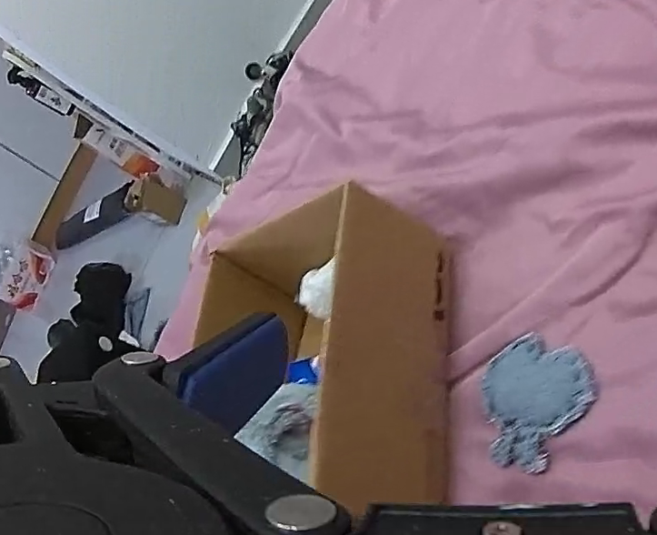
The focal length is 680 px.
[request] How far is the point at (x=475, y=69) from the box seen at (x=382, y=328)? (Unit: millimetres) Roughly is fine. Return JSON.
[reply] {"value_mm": 221}
